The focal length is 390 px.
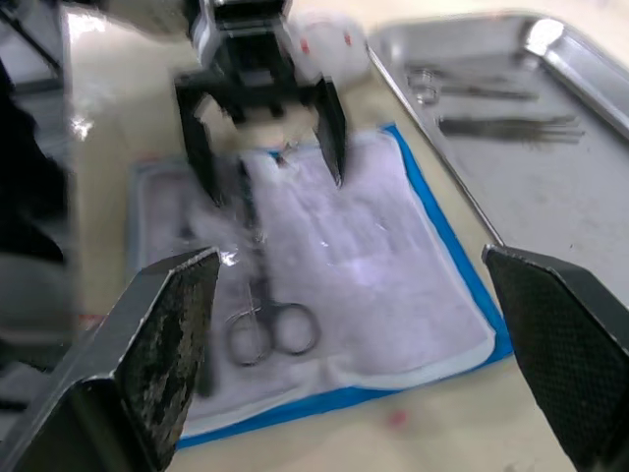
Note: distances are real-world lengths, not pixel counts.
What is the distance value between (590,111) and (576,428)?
35.0cm

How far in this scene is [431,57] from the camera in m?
0.351

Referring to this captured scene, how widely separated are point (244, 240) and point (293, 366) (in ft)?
0.252

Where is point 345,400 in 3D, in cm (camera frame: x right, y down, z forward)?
(1.5, 7.8, 17.8)

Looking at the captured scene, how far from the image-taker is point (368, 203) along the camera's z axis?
245 mm

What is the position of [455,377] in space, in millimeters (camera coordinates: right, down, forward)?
(69, 70, 185)

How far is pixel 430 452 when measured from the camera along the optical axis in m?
0.168

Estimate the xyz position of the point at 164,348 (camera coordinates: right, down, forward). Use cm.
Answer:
(-2.6, 2.0, 6.6)

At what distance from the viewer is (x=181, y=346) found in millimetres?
73

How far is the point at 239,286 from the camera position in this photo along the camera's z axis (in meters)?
0.205

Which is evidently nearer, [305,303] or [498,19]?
[305,303]

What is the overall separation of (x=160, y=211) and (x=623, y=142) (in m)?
0.356

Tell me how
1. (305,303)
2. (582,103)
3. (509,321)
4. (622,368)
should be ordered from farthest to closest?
(582,103) > (305,303) > (509,321) > (622,368)

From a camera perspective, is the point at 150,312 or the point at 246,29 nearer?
the point at 150,312

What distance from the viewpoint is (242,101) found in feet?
0.748

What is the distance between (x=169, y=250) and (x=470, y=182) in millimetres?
195

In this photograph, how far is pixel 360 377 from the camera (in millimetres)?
184

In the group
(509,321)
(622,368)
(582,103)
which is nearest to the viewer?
(622,368)

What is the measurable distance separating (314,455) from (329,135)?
0.174 meters

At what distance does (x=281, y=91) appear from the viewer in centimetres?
23.1

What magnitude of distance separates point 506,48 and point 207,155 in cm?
31.6

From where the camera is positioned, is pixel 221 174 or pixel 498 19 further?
pixel 498 19

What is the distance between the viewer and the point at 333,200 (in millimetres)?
244
